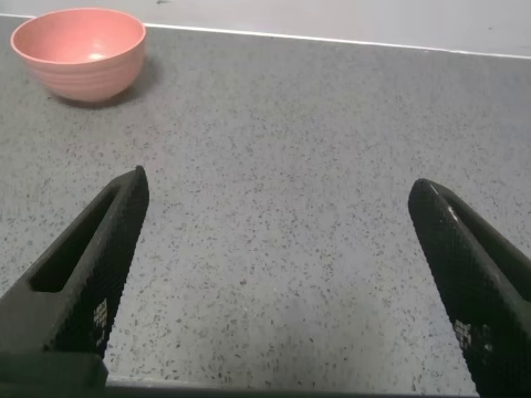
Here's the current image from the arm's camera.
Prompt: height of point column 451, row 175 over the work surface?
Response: About 0.000 m.

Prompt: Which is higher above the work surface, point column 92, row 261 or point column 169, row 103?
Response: Point column 92, row 261.

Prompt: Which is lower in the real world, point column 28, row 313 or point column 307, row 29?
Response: Point column 307, row 29.

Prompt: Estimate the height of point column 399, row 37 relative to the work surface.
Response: About 0.017 m.

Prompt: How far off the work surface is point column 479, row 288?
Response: About 0.177 m.

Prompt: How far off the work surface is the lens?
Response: About 0.250 m.

